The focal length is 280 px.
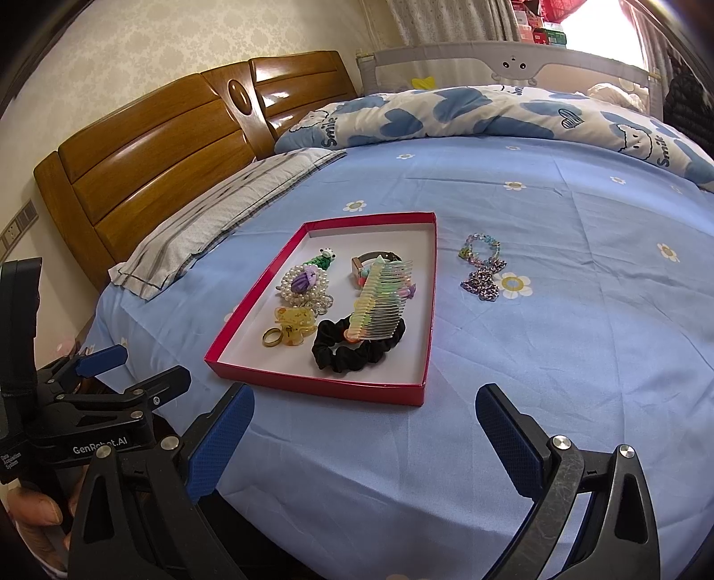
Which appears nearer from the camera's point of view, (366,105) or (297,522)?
(297,522)

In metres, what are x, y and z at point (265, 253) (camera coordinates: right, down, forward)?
(-0.167, -0.093, 0.448)

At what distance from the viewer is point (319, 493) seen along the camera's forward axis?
0.531 feet

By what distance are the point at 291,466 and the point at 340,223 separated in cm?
35.6

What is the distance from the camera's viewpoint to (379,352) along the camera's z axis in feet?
0.74

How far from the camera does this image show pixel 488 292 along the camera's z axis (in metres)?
0.27

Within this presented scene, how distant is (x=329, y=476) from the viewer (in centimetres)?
16.8

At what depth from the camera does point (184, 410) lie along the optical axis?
0.809 ft

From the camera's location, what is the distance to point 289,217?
0.55 m

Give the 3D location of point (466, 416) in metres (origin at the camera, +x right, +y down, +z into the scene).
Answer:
(0.075, 0.079, 0.180)

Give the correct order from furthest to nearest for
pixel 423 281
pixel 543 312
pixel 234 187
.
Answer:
1. pixel 234 187
2. pixel 423 281
3. pixel 543 312

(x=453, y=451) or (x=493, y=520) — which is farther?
(x=453, y=451)

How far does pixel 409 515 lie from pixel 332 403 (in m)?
0.11

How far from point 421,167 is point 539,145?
1.410ft

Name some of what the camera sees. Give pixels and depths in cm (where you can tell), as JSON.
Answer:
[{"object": "beaded bracelet", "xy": [479, 248]}, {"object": "red tray", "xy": [321, 385], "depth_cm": 20.6}, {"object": "chain", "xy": [482, 283]}, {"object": "gold ring", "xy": [271, 336]}, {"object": "black scrunchie", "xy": [352, 354], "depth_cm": 22.7}, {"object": "clear comb", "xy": [379, 303]}]

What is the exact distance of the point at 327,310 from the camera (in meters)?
0.30

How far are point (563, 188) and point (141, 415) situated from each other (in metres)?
0.66

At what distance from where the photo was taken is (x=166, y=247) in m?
0.49
